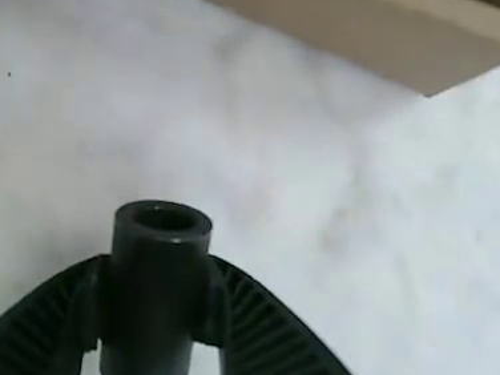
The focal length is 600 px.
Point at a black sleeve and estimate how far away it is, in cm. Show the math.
Pixel: (157, 269)
Endpoints: (103, 294), (208, 305)
Span in the image = √((208 - 103)² + (305 - 294)²) = 106 px
Real span ≈ 2.1 cm
Depth = focal length · real span / span in the image = 600 · 2.1 / 106 = 11.9 cm
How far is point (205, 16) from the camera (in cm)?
14.3
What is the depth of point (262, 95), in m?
0.142
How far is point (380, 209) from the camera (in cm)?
14.1
